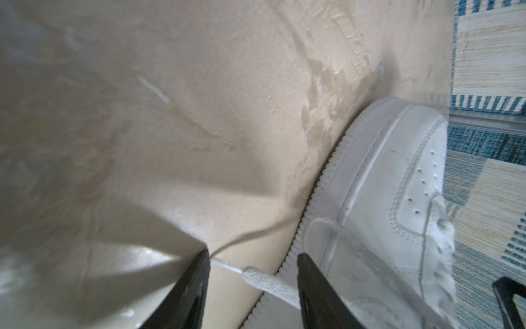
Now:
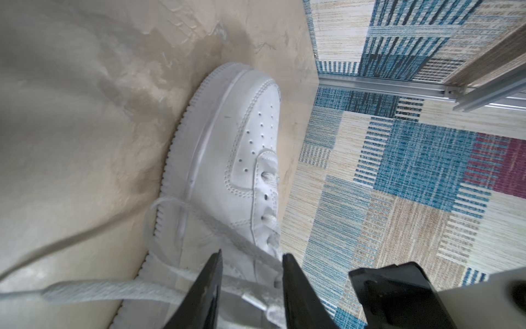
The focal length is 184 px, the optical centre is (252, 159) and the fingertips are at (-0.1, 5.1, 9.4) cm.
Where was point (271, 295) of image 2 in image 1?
out of view
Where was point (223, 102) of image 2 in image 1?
[388, 136]
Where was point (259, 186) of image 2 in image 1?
[432, 234]
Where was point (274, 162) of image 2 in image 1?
[445, 210]
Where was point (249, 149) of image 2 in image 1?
[422, 189]
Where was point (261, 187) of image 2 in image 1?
[435, 236]
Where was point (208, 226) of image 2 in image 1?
[368, 262]
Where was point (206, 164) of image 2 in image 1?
[366, 195]
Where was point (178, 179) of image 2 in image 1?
[330, 203]
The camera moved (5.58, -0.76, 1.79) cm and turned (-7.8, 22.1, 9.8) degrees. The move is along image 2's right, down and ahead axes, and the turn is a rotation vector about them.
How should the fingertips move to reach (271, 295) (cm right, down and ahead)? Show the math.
In image 1: out of view, so can't triangulate
Depth by eye ~ 10.3 cm
Right of the camera ~ 1.1 cm
Down from the camera ~ 7.2 cm
From the fingertips = (right, down, depth) - fingertips = (1.1, 7.2, 10.3) - (-0.1, 5.1, 9.4) = (1.2, 2.1, 0.9) cm
Between the fingers? no
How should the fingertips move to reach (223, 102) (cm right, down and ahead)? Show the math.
In image 1: (388, 136)
Lens distortion: small
Without the rotation = (388, 136) rotated by (7.8, -22.1, -9.8) degrees = (295, 102)
Disparity in x = 295 - 223 = 72 px
Pixels from centre = 295 - 252 = 43 px
Depth = (focal length * move right - pixels from centre * move ahead) / disparity = (184 * 5.58 - 43 * 1.79) / 72 = (1026.72 - 76.97) / 72 = 949.75 / 72 = 13.2 cm
Right of the camera ~ -2.1 cm
Down from the camera ~ -3.8 cm
From the fingertips = (right, down, depth) - fingertips = (-2.1, -3.8, 13.2) - (-0.1, 5.1, 9.4) = (-2.0, -8.9, 3.8) cm
Between the fingers? no
